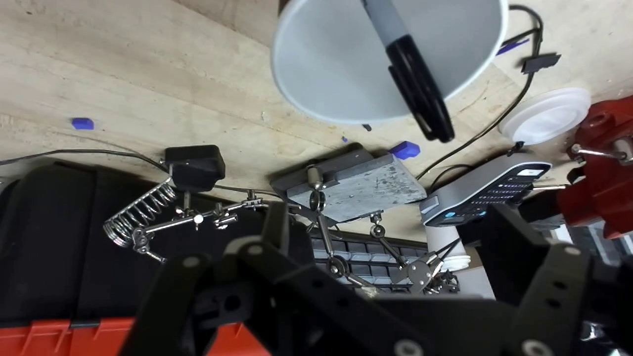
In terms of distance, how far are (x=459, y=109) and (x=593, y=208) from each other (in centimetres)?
27.3

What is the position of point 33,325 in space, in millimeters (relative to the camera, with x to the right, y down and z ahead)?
(-232, 119, 296)

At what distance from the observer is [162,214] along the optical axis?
0.391 m

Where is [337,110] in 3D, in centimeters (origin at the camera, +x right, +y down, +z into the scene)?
(0.9, -3.3, 17.3)

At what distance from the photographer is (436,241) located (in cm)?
66.9

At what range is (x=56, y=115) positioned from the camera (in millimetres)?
320

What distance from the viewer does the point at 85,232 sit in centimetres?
35.5

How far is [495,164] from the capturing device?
1.651 ft

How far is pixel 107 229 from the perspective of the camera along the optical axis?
35.5cm

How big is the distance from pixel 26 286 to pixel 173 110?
7.70 inches

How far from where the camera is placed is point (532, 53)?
32.1 cm

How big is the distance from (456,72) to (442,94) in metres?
0.011

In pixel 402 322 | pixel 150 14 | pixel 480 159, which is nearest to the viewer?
pixel 402 322

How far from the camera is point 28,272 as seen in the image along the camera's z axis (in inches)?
12.41

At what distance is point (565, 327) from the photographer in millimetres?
76

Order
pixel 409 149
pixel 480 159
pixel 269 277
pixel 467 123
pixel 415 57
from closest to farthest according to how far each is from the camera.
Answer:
pixel 269 277, pixel 415 57, pixel 467 123, pixel 409 149, pixel 480 159

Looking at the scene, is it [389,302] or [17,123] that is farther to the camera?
[17,123]

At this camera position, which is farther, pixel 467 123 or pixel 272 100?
pixel 467 123

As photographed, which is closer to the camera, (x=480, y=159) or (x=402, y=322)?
(x=402, y=322)

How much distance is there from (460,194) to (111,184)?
46.6 cm

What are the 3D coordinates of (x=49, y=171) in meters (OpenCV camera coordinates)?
(-0.271, -0.007, 0.366)

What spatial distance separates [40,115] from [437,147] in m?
0.425

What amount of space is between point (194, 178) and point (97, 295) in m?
0.148
